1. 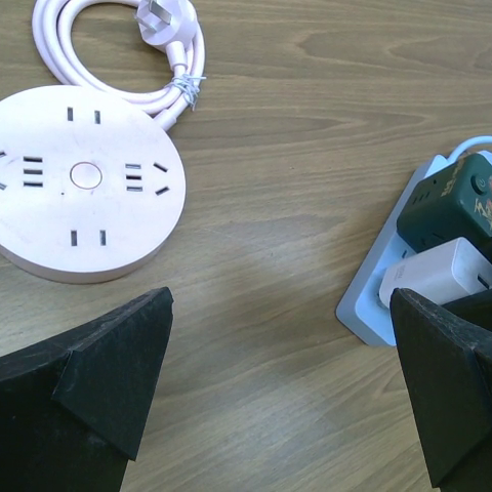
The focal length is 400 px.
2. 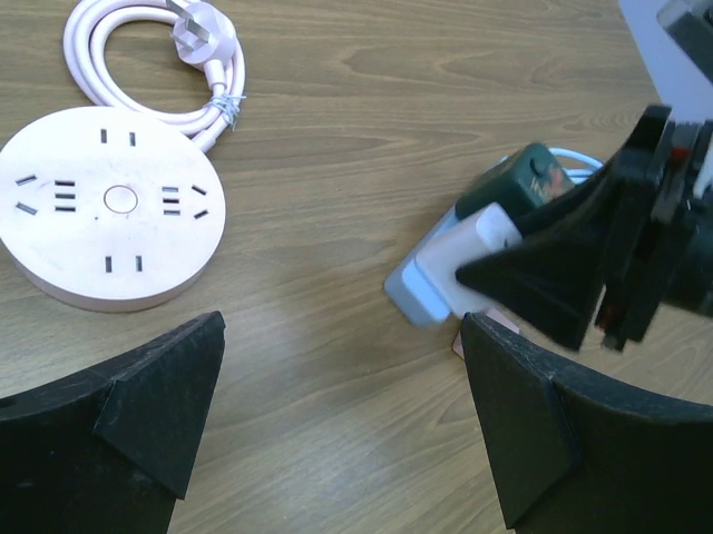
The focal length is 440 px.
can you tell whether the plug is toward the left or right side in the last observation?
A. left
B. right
A
